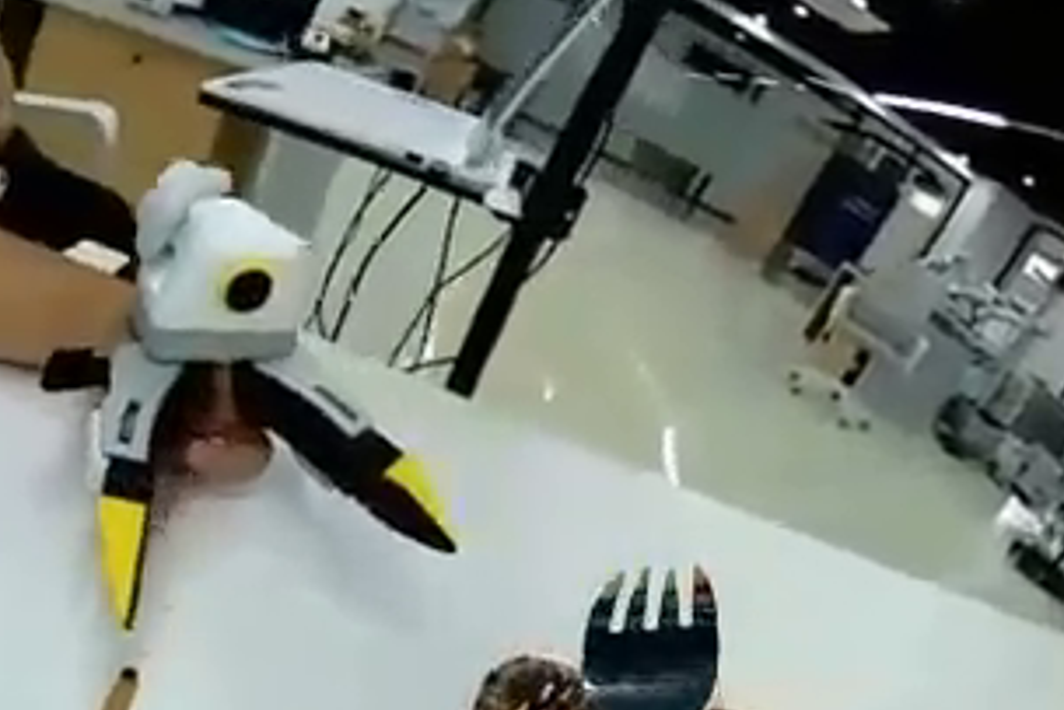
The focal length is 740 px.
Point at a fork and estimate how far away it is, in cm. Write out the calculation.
Pixel: (649, 669)
Opposite edges: (584, 686), (710, 697)
Span in pixels = sqrt((710 - 584)^2 + (697 - 686)^2) = 126 px
Real span: about 2.3 cm
Distance = focal length * real span / span in pixels = 740 * 2.3 / 126 = 13.5 cm
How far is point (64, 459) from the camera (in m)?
0.29
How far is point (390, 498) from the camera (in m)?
0.30
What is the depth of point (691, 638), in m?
0.14
